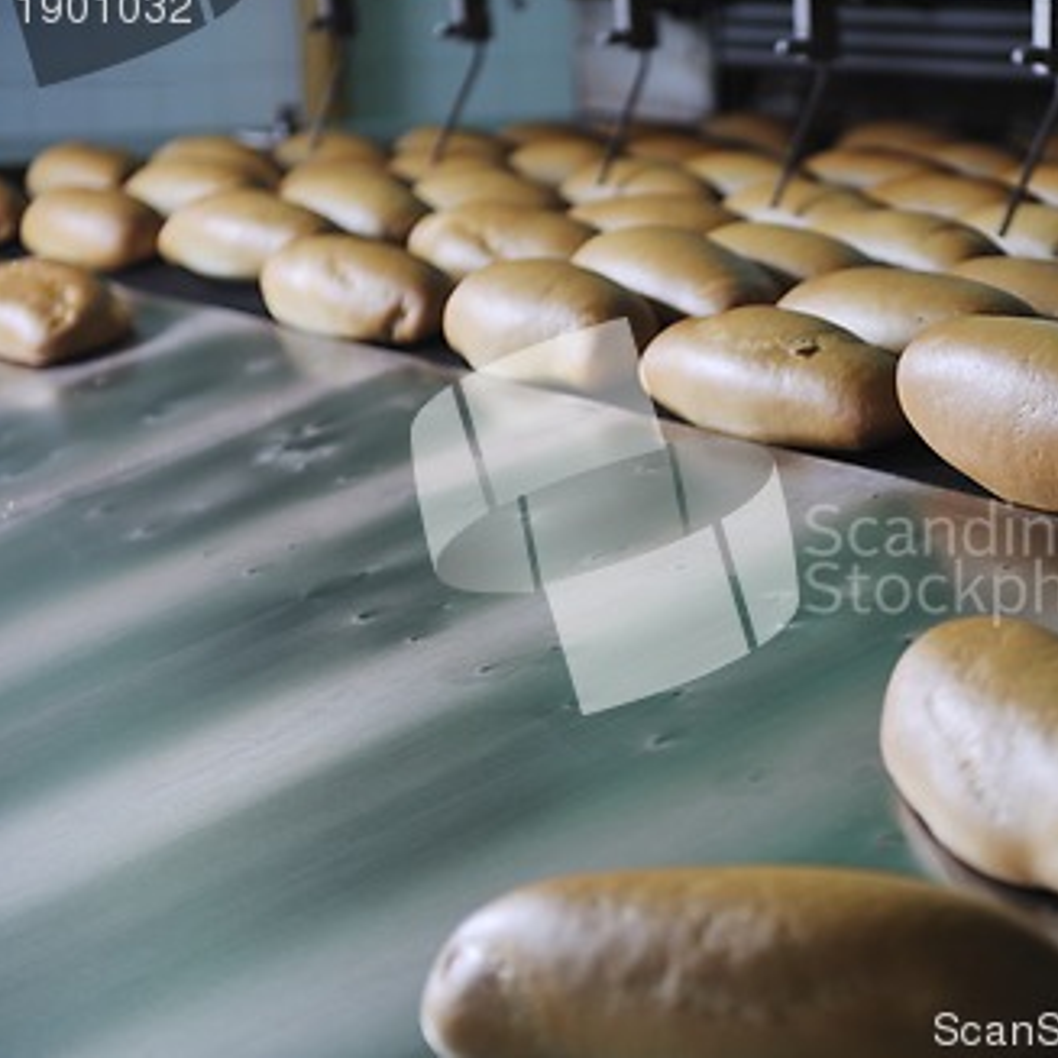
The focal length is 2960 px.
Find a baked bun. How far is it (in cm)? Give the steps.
Location: (354, 289)
Edge pixels: (263, 276), (444, 302)
Size in pixels = sqrt((444 - 263)^2 + (302 - 276)^2) = 183 px
Actual size: about 16.0 cm
Distance = focal length * actual size / size in pixels = 2960 * 16.0 / 183 = 258.8 cm
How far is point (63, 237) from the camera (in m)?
3.030
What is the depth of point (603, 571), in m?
2.055
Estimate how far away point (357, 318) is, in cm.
258.1
